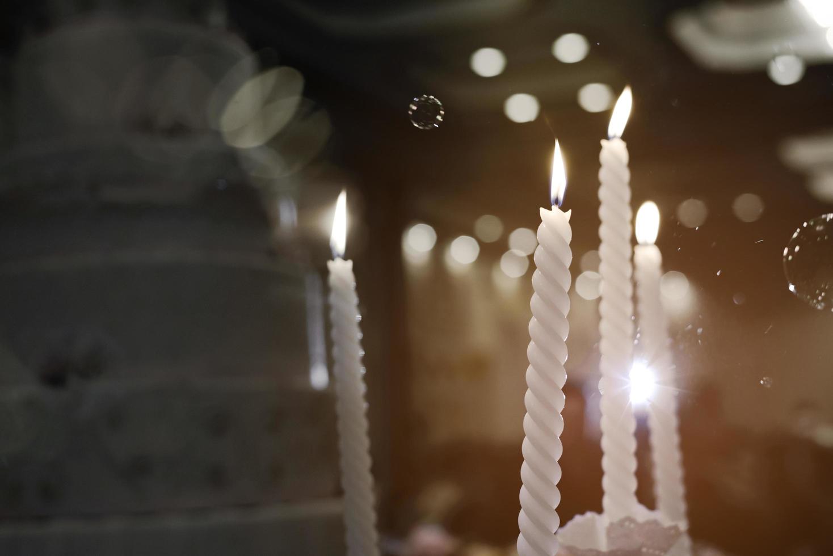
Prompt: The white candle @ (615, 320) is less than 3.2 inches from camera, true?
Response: no

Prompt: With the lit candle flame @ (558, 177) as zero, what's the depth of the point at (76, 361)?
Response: 3.1 inches

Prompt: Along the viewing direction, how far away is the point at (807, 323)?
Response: 9.0 inches

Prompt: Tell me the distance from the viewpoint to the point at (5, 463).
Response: 8.6 inches

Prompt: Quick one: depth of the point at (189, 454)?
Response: 8.6 inches

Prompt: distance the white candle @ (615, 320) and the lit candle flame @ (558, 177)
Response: 1.1 inches

